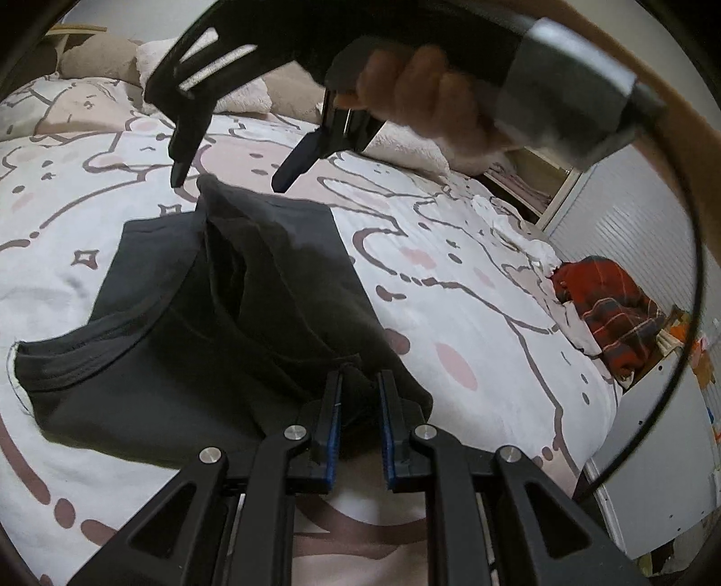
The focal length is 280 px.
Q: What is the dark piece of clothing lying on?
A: A bed with a patterned cover.
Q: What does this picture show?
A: Two black grippers, one of them held in a person's hand, are working around a dark garment on a bed in a bedroom-like space.
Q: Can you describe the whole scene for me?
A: A dark grey garment lies crumpled on a bed with a white, pink and brown cartoon-style cover, and the black jaws of a gripper reach toward it from the bottom of the view. Another black gripper, held by a hand, comes in from the top. Pillows sit at the far end of the bed, and a red plaid cloth is off to the right.
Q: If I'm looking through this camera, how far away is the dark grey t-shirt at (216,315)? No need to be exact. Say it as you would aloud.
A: Thirteen centimetres
